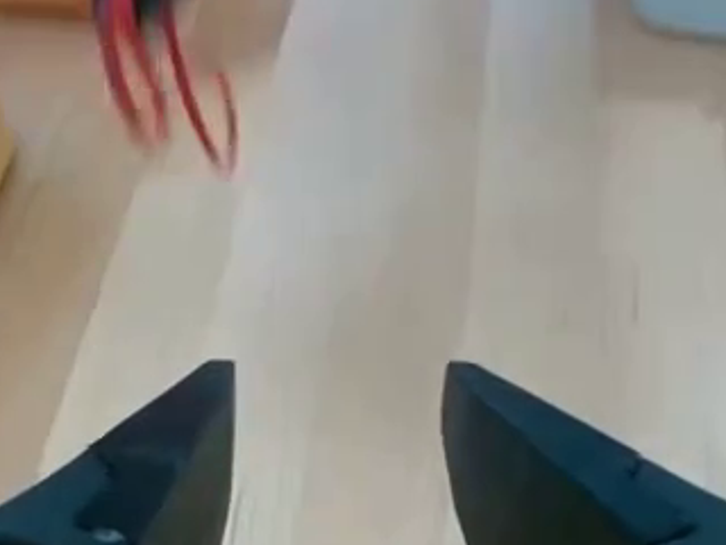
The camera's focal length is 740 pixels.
How do the spot at column 200, row 291 and the spot at column 538, row 443 compare, which is closer to the camera?
Answer: The spot at column 538, row 443.
Out of the spot at column 305, row 323 and the spot at column 677, row 32, which one is the farther away?
Answer: The spot at column 677, row 32.
Estimate the distance from the camera to the spot at column 470, row 232.
Answer: 289 millimetres.
How far apart are the spot at column 538, row 443 and the spot at column 470, row 232 in real space, point to point?
Answer: 212 millimetres.
depth from camera for the spot at column 400, row 378
Answer: 260 millimetres.
What's the distance between the spot at column 200, row 291 and the spot at column 677, row 32?
Answer: 233 millimetres.
For this image, determine the depth of the spot at column 724, row 323.
Answer: 266 millimetres.
